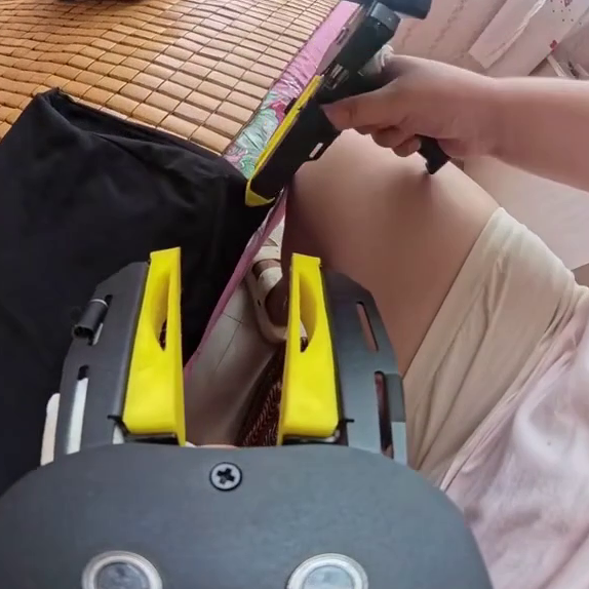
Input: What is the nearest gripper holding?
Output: It isn't holding anything; its jaws are open and empty.
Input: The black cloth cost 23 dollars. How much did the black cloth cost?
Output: The black cloth cost 23 dollars.
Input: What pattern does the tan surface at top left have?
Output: It has a grid of small rectangular tiles in rows.
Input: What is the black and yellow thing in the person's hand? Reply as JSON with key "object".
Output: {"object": "hand-held gripper"}
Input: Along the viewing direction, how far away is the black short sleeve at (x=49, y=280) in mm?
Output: 186 millimetres
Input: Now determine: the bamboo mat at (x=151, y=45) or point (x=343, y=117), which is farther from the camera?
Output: the bamboo mat at (x=151, y=45)
